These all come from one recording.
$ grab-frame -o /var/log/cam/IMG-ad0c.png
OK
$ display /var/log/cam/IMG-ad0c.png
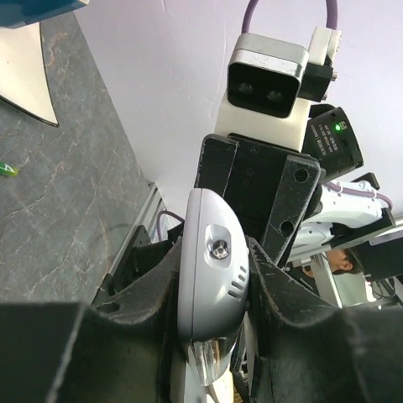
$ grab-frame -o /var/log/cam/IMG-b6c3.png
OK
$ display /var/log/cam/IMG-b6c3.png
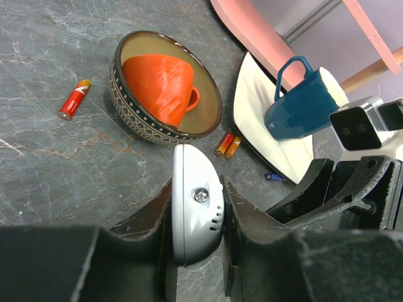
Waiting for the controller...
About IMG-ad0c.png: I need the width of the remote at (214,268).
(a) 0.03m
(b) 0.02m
(b) 0.02m
